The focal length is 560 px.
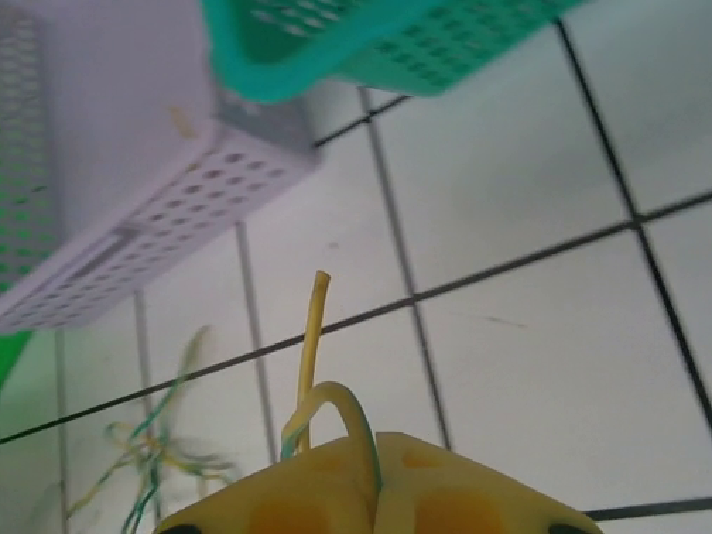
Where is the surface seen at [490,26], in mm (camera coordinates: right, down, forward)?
(52, -92, 211)

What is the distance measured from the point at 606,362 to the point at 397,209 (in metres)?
0.116

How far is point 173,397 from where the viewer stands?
0.343m

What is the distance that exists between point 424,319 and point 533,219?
0.215ft

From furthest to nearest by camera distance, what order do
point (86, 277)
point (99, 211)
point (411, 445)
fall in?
point (99, 211) → point (86, 277) → point (411, 445)

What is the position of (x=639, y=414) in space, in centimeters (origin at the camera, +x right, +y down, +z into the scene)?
(10.3, 5.4, 20.1)

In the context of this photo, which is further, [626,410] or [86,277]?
[86,277]

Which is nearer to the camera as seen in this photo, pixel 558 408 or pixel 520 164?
pixel 558 408

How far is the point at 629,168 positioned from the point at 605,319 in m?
0.060

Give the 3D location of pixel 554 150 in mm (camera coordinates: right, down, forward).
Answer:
(83, -49, 233)

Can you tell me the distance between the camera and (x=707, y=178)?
0.656 ft

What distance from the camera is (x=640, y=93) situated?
8.52 inches

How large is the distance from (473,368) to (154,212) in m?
0.172

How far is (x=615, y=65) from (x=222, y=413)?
0.262 metres

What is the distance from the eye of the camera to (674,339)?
0.198m

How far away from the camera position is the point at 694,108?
0.205m

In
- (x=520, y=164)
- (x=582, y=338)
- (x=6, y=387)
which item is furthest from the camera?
(x=6, y=387)

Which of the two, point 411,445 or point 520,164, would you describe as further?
point 520,164

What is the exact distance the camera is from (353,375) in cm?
27.2

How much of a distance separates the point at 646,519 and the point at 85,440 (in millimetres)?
349

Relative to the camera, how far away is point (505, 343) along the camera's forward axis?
23.3 centimetres

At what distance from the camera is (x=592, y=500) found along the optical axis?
0.206m

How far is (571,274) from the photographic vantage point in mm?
222
